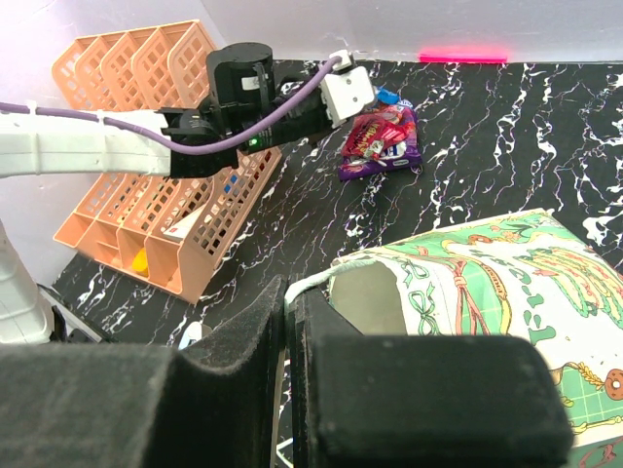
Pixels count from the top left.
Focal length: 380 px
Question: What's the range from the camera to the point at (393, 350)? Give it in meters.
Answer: approx. 0.034 m

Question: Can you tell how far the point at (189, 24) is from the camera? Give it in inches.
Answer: approx. 20.7 in

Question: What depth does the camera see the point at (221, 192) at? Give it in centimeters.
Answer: approx. 62.1 cm

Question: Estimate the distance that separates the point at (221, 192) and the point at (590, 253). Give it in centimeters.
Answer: approx. 49.4 cm

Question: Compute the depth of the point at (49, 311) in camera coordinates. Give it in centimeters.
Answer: approx. 50.8 cm

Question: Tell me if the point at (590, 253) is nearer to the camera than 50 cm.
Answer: yes

